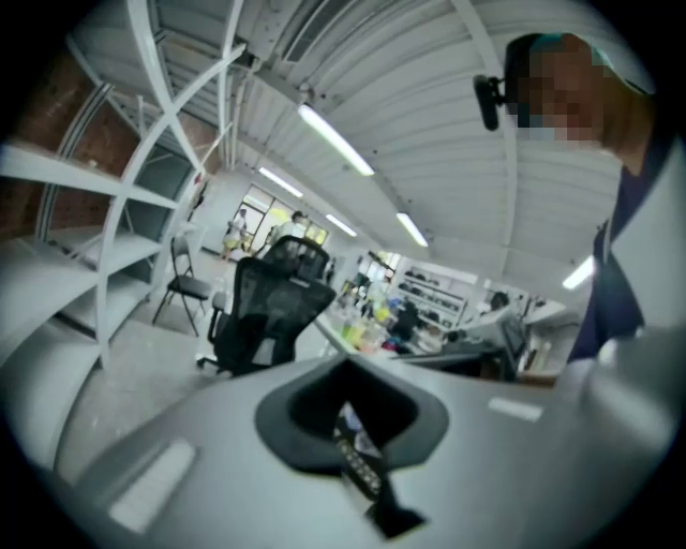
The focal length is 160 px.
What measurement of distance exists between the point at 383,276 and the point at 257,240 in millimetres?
3979

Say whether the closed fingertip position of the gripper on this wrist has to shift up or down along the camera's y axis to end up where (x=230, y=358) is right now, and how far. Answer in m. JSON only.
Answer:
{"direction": "down", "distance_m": 0.374}

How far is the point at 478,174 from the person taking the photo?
140.8cm

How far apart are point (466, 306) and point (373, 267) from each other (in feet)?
8.104

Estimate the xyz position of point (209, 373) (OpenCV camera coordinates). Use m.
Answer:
(-0.981, 0.728, 0.864)

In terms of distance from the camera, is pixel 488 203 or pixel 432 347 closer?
pixel 488 203

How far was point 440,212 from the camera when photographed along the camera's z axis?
2.514 meters

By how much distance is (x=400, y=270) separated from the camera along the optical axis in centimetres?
423.7

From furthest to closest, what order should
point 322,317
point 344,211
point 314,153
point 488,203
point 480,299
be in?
point 344,211 → point 480,299 → point 314,153 → point 488,203 → point 322,317

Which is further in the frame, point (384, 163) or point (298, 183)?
point (298, 183)

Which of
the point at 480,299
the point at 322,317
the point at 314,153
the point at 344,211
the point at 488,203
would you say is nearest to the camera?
the point at 322,317

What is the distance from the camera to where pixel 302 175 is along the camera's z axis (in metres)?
3.315

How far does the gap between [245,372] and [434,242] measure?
4.085 m

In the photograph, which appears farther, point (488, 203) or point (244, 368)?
point (488, 203)

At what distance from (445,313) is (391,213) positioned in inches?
100.65

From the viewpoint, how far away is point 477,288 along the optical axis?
3.078 meters

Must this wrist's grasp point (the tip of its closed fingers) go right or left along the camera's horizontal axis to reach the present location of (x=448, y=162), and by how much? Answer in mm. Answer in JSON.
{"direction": "right", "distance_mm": 1244}

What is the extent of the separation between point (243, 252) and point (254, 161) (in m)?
2.664

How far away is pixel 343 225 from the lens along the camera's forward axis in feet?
15.006

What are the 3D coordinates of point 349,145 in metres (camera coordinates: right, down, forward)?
(0.064, -1.488, 1.585)

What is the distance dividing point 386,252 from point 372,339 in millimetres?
3796

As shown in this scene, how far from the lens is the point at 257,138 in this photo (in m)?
2.474

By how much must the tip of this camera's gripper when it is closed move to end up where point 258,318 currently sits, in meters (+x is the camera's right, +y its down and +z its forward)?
(-0.435, 0.173, 0.630)

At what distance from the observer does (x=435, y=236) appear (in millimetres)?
3282

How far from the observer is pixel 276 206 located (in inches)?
190.78

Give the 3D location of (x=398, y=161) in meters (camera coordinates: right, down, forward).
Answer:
(0.746, -1.564, 1.927)

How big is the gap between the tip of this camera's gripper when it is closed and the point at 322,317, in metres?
0.981
